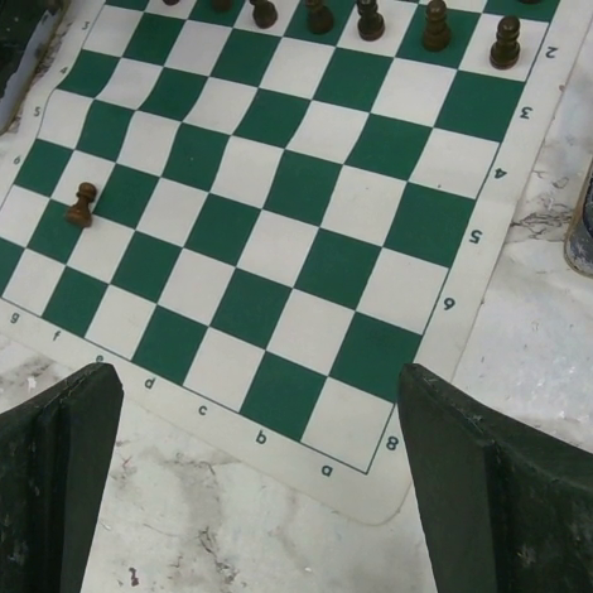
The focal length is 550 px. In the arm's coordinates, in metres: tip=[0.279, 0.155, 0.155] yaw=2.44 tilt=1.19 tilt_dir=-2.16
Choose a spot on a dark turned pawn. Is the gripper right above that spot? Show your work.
Dark turned pawn: at (438, 32)
Going straight down, the gripper lands at: (347, 420)
Gap right in the image ≈ 0.065 m
Gap up in the image ≈ 0.205 m
Image right, in the arm's axes = (cos(yaw), sin(yaw)) = (cos(2.44), sin(2.44)) = (-0.764, 0.645)
Image up, in the arm's axes = (-sin(yaw), cos(yaw)) = (-0.645, -0.764)
Move = gap right × image right + gap up × image up = 0.065 × (-0.764, 0.645) + 0.205 × (-0.645, -0.764) = (-0.182, -0.115) m
Goal = tip + move = (0.279, 0.155) + (-0.182, -0.115) = (0.097, 0.040) m
Length of the move = √((-0.182)² + (-0.115)²) = 0.215 m
Lined up (within 0.02 m)? 0.215 ≥ 0.02, so no
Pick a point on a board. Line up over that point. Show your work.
Board: at (304, 160)
Going straight down, the gripper lands at: (347, 420)
Gap right in the image ≈ -0.017 m
Gap up in the image ≈ 0.147 m
Image right, in the arm's axes = (cos(yaw), sin(yaw)) = (cos(2.44), sin(2.44)) = (-0.764, 0.645)
Image up, in the arm's axes = (-sin(yaw), cos(yaw)) = (-0.645, -0.764)
Move = gap right × image right + gap up × image up = -0.017 × (-0.764, 0.645) + 0.147 × (-0.645, -0.764) = (-0.082, -0.123) m
Goal = tip + move = (0.279, 0.155) + (-0.082, -0.123) = (0.197, 0.032) m
Length of the move = √((-0.082)² + (-0.123)²) = 0.148 m
Lined up to begin with (within 0.02 m)? 0.148 ≥ 0.02, so no
